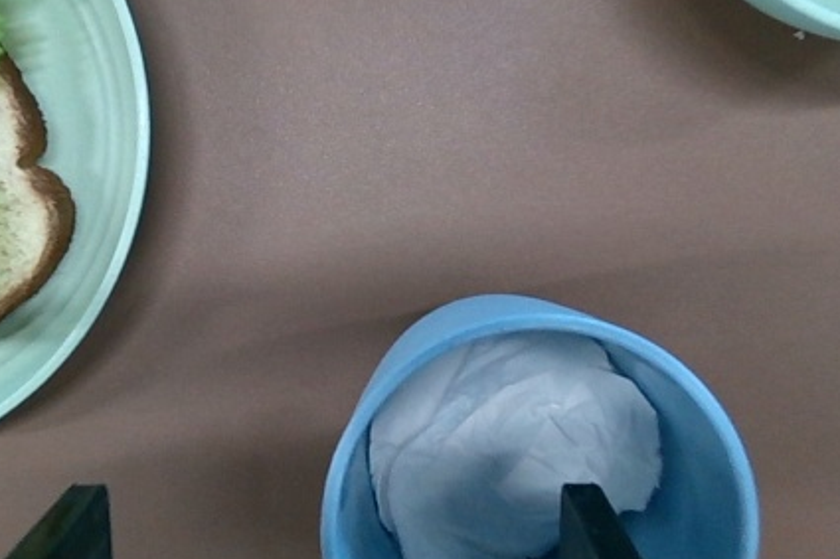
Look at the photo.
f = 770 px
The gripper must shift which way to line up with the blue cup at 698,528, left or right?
Hmm, right.
